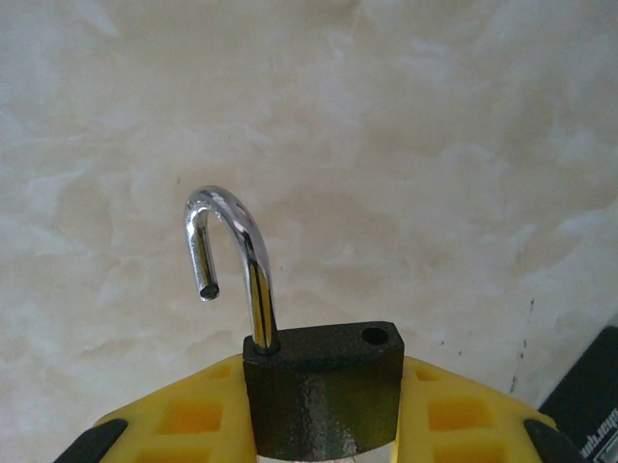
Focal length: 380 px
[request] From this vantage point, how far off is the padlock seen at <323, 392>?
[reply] About 0.071 metres.
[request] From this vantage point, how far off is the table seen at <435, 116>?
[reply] Roughly 0.137 metres from the viewpoint.
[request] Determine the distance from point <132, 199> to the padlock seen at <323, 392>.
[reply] They're about 0.104 metres apart.
